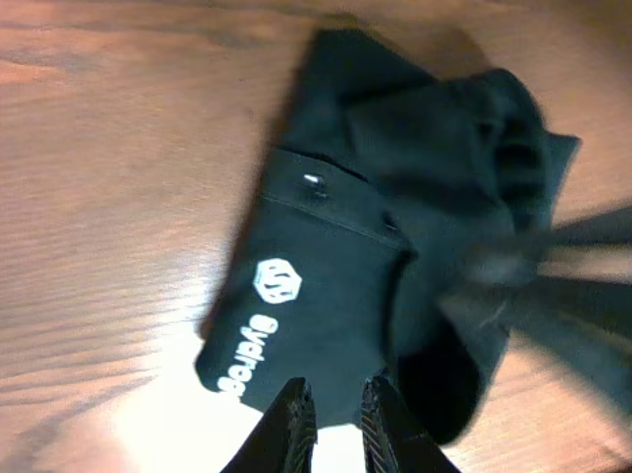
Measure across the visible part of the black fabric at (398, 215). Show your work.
True size ~ 21.2 cm
Endpoints: (324, 426), (446, 82)
Size in pixels = sqrt((446 - 324)**2 + (426 - 82)**2) = 365 px
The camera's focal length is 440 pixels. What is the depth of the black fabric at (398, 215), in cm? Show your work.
Distance from the camera = focal length * true size / size in pixels = 440 * 21.2 / 365 = 25.6 cm
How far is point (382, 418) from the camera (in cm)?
7.5
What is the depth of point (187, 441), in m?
0.280
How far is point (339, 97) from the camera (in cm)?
24.6
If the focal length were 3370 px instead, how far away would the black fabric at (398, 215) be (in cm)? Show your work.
Distance from the camera = focal length * true size / size in pixels = 3370 * 21.2 / 365 = 195.7 cm
